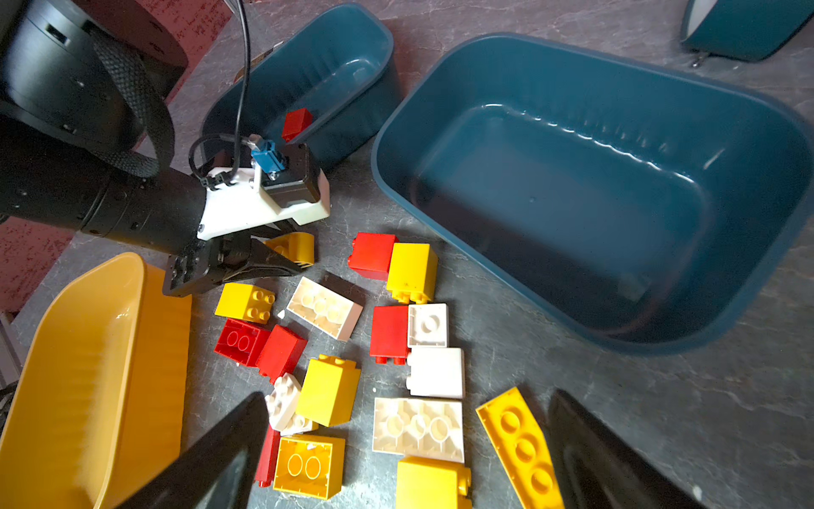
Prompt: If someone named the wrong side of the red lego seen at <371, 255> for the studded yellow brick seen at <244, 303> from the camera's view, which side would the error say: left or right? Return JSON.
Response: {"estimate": "right"}

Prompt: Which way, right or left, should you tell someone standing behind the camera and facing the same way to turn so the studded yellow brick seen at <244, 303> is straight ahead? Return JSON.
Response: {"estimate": "left"}

